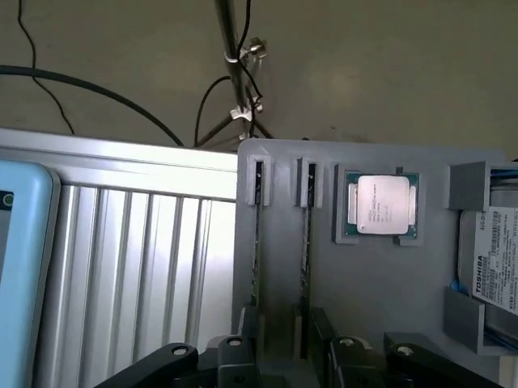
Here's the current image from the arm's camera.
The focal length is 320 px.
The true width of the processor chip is 3.8 cm.
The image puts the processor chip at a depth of 22.8 cm.
